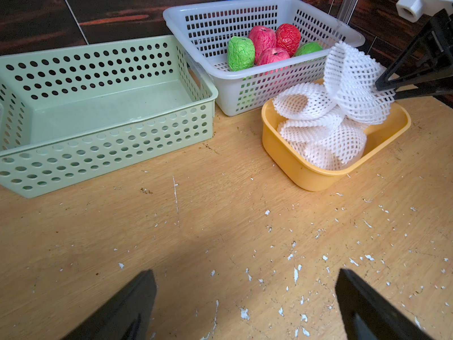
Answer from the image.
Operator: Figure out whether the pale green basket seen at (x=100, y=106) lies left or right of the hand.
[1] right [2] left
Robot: [2]
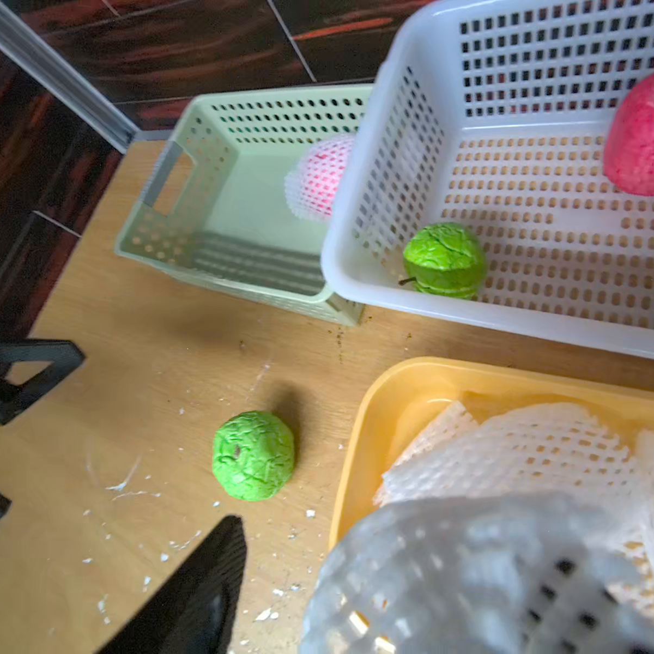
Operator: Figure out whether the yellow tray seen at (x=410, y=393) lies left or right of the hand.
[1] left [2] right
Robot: [2]
